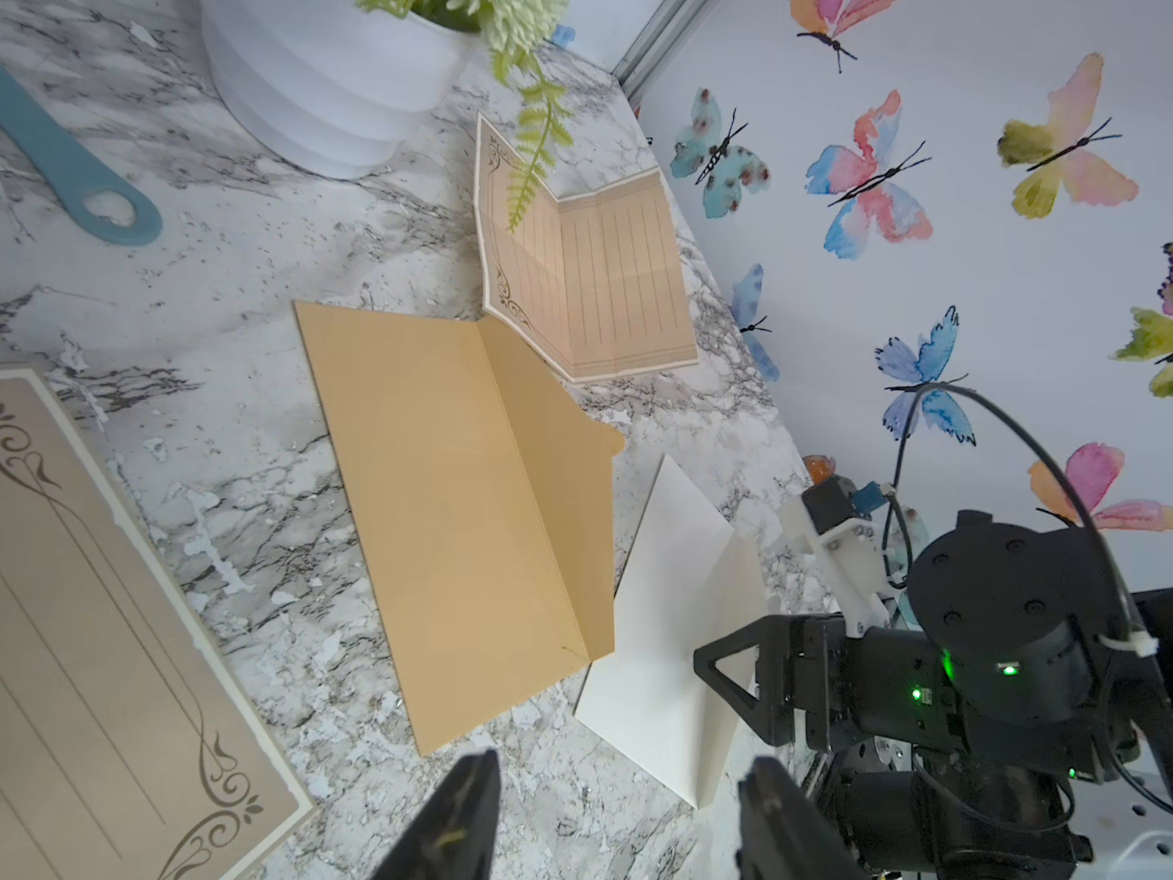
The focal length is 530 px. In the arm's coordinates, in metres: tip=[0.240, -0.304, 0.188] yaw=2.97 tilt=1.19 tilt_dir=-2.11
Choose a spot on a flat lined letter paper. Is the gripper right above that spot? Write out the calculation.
Flat lined letter paper: pixel (17, 651)
Going straight down, the gripper lands at: (311, 812)
Gap right in the picture ~ -0.101 m
Gap up in the picture ~ 0.038 m
Picture right, in the arm's axes = (cos(yaw), sin(yaw)) = (cos(2.97), sin(2.97)) = (-0.985, 0.171)
Picture up, in the arm's axes = (-sin(yaw), cos(yaw)) = (-0.171, -0.985)
Move = gap right * picture right + gap up * picture up = -0.101 * (-0.985, 0.171) + 0.038 * (-0.171, -0.985) = (0.093, -0.055) m
Target = tip + move = (0.240, -0.304) + (0.093, -0.055) = (0.333, -0.359) m
Length of the move = sqrt(0.093**2 + (-0.055)**2) = 0.108 m
Lined up (within 0.02 m)? 0.108 >= 0.02, so no
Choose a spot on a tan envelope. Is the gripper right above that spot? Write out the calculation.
Tan envelope: pixel (442, 502)
Going straight down, the gripper lands at: (311, 812)
Gap right in the picture ~ 0.026 m
Gap up in the picture ~ 0.138 m
Picture right, in the arm's axes = (cos(yaw), sin(yaw)) = (cos(2.97), sin(2.97)) = (-0.985, 0.171)
Picture up, in the arm's axes = (-sin(yaw), cos(yaw)) = (-0.171, -0.985)
Move = gap right * picture right + gap up * picture up = 0.026 * (-0.985, 0.171) + 0.138 * (-0.171, -0.985) = (-0.049, -0.131) m
Target = tip + move = (0.240, -0.304) + (-0.049, -0.131) = (0.191, -0.435) m
Length of the move = sqrt((-0.049)**2 + (-0.131)**2) = 0.140 m
Lined up (within 0.02 m)? 0.140 >= 0.02, so no
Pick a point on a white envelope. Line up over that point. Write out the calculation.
White envelope: pixel (666, 617)
Going straight down, the gripper lands at: (311, 812)
Gap right in the picture ~ 0.207 m
Gap up in the picture ~ 0.119 m
Picture right, in the arm's axes = (cos(yaw), sin(yaw)) = (cos(2.97), sin(2.97)) = (-0.985, 0.171)
Picture up, in the arm's axes = (-sin(yaw), cos(yaw)) = (-0.171, -0.985)
Move = gap right * picture right + gap up * picture up = 0.207 * (-0.985, 0.171) + 0.119 * (-0.171, -0.985) = (-0.224, -0.082) m
Target = tip + move = (0.240, -0.304) + (-0.224, -0.082) = (0.016, -0.386) m
Length of the move = sqrt((-0.224)**2 + (-0.082)**2) = 0.239 m
Lined up already (within 0.02 m)? 0.239 >= 0.02, so no
